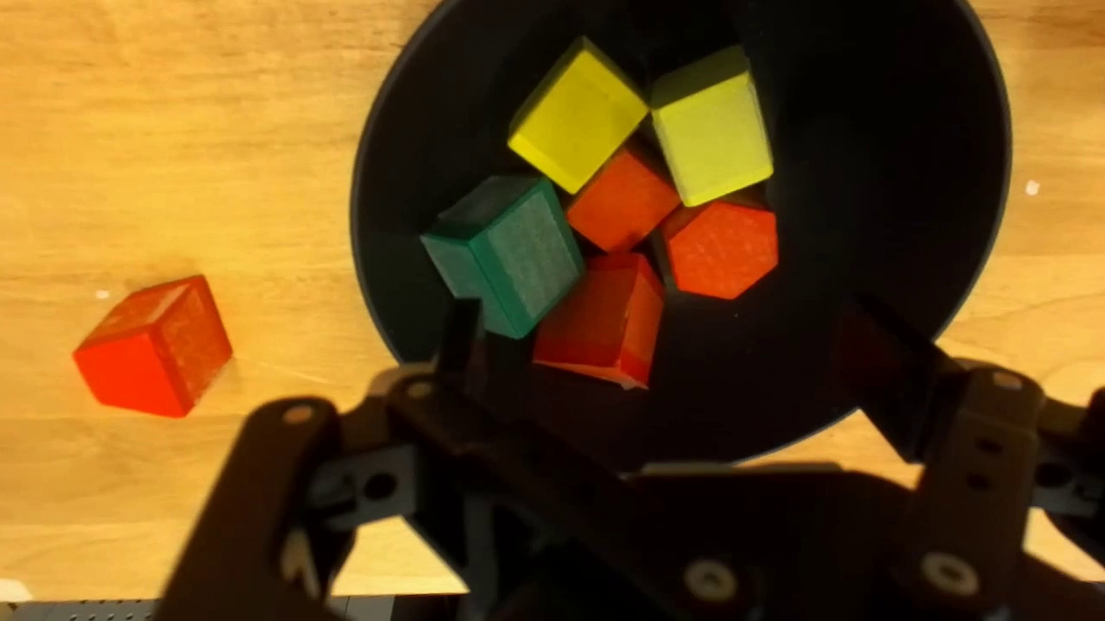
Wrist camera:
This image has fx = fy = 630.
- the green block width: 2 in
- the green block distance from lens: 8 in
- the black bowl z distance from camera: 8 in
